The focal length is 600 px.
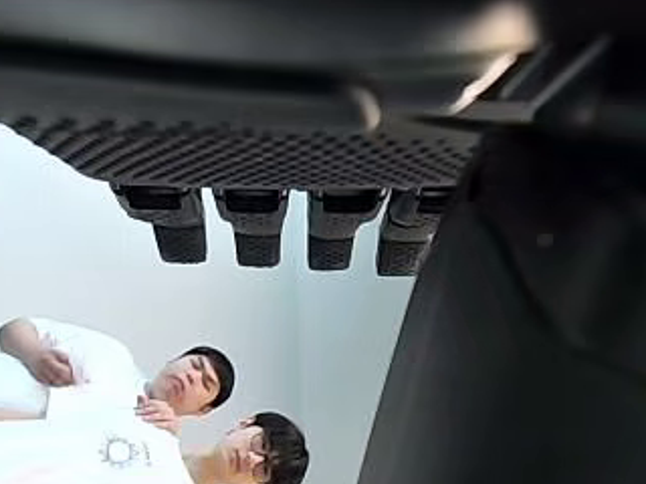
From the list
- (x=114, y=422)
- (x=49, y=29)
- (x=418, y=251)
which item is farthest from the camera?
(x=114, y=422)

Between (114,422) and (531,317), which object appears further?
(114,422)

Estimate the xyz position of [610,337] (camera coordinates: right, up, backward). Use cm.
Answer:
(2.2, -0.7, -4.7)

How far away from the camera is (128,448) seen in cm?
129.4

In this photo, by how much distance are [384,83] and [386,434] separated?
0.112 ft

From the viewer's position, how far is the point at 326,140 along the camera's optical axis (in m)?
0.071

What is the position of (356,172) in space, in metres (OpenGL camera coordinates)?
(0.004, 0.009, -0.084)

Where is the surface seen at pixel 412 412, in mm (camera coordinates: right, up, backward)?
(9, -16, -57)

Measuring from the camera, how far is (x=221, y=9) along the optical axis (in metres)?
0.046

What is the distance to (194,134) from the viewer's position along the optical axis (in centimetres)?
7.6

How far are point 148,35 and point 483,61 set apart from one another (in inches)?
0.99

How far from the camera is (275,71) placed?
0.050 m

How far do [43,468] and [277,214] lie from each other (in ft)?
4.023

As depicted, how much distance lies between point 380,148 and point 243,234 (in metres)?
0.102

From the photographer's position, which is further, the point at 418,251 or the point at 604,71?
the point at 418,251

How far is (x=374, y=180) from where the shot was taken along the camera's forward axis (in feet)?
0.286

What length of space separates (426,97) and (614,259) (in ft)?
0.064

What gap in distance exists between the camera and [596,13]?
4.6 centimetres

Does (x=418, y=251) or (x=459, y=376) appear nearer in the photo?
(x=459, y=376)

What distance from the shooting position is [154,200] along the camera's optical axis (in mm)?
137

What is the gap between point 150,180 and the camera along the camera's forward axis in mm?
99

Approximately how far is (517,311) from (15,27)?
4.4 cm

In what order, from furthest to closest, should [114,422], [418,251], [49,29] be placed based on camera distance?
[114,422], [418,251], [49,29]
